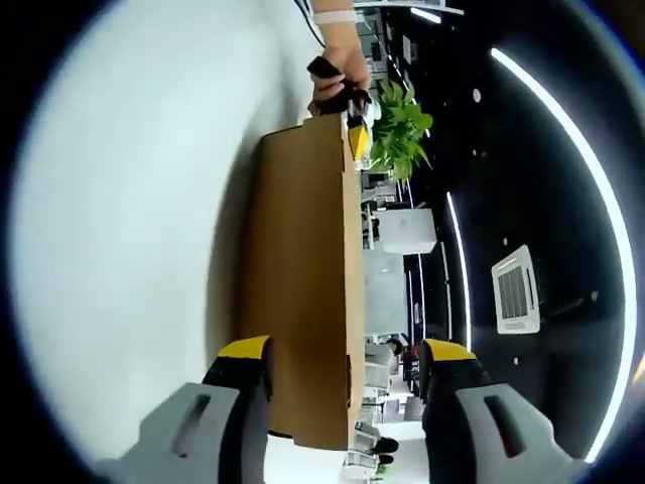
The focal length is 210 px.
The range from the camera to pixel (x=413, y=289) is 547.5 centimeters.
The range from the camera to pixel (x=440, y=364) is 7.5 centimeters.
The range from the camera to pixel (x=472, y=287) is 315.7 centimeters.
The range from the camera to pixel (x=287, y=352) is 14.0 centimeters.
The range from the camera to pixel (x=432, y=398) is 6.1 centimeters.
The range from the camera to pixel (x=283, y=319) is 14.8 centimeters.
